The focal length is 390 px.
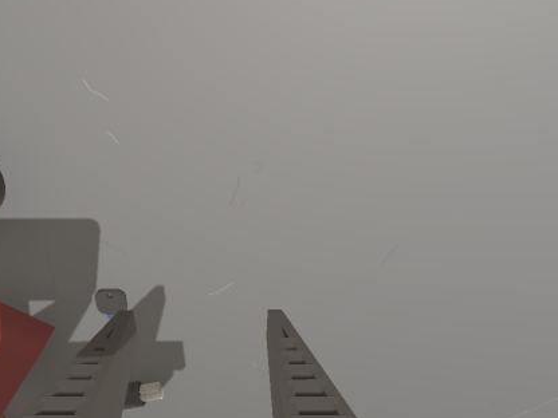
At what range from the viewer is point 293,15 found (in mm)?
184

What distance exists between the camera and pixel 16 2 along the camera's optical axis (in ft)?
0.549

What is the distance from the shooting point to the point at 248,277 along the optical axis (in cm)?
24.5

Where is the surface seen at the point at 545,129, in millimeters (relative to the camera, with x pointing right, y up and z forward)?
(134, 39, 222)

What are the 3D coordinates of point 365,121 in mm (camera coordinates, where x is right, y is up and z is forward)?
(43, 43, 209)

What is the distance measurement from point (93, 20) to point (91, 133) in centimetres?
5.2

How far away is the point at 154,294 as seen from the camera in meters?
0.243

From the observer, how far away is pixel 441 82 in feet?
0.674

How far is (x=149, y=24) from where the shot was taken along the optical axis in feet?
0.584

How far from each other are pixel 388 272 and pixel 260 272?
0.080 m

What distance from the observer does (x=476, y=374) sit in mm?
303

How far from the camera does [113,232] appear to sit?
221 millimetres

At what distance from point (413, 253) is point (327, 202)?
66 millimetres

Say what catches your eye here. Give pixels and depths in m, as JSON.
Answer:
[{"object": "plug", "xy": [142, 394], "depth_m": 0.271}]
